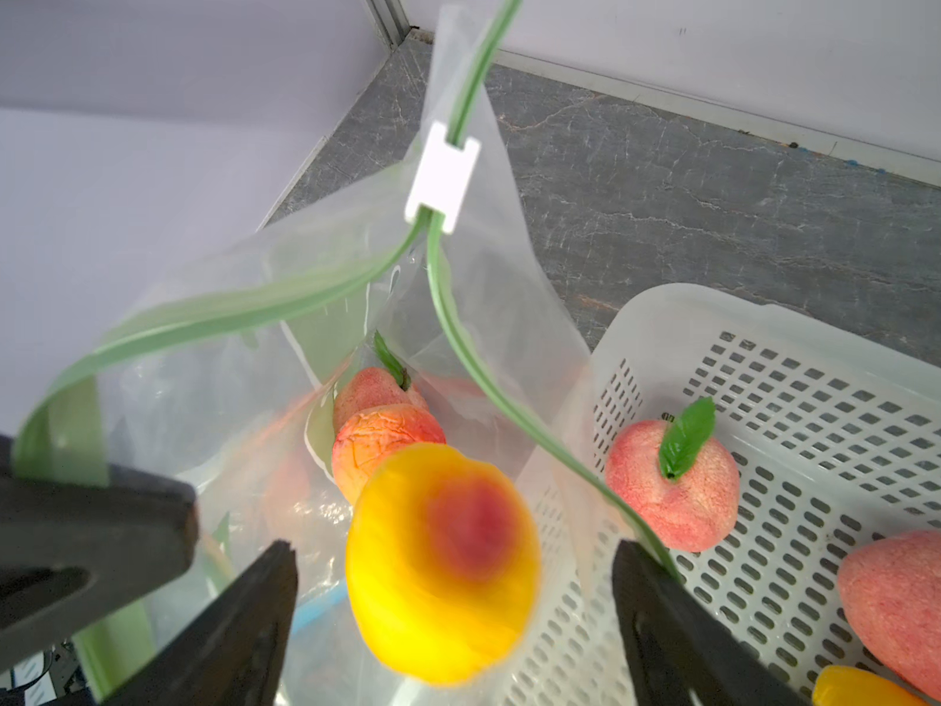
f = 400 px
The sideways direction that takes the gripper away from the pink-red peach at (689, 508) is left.
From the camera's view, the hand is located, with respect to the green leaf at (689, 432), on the left.
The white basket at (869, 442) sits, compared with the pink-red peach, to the right in the photo.
